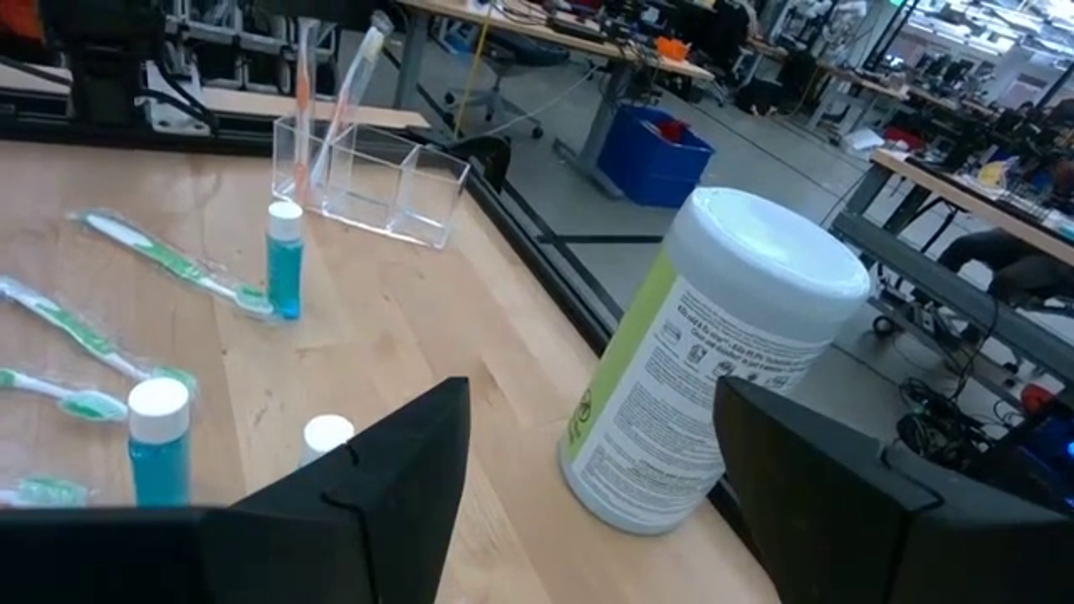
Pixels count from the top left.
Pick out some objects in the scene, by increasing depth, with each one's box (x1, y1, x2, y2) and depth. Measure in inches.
- small blue liquid bottle: [128, 378, 191, 507]; 9.5 in
- white wipes canister: [559, 188, 871, 534]; 10.0 in
- wrapped toothbrush: [0, 476, 92, 508]; 10.4 in
- wrapped toothbrush: [0, 367, 128, 423]; 11.9 in
- wrapped toothbrush: [0, 275, 196, 391]; 13.5 in
- small blue liquid bottle: [267, 201, 304, 320]; 15.0 in
- wrapped green toothbrush: [72, 210, 274, 319]; 16.2 in
- clear plastic organizer: [272, 116, 470, 248]; 21.2 in
- office chair: [445, 30, 569, 139]; 116.1 in
- blue plastic bin: [597, 106, 715, 208]; 120.4 in

